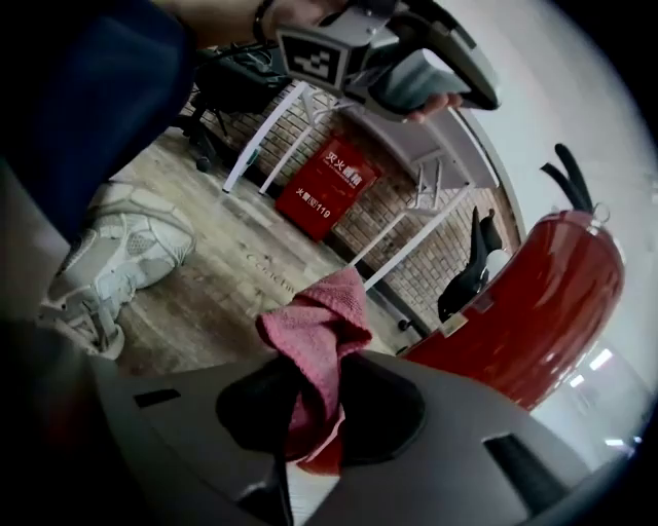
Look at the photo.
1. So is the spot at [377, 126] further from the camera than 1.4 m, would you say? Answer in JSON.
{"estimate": false}
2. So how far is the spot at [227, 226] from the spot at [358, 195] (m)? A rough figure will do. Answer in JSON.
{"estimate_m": 0.64}
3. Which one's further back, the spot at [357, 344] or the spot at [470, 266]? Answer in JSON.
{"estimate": "spot at [470, 266]"}
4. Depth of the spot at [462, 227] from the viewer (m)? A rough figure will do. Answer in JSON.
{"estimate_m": 0.96}
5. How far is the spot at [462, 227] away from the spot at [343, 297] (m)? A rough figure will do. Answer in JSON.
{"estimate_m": 1.39}
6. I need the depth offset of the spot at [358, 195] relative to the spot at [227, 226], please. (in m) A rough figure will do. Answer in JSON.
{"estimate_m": 0.38}
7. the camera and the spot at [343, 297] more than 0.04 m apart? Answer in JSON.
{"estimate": true}
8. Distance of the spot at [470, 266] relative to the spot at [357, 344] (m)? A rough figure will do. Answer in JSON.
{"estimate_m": 0.86}
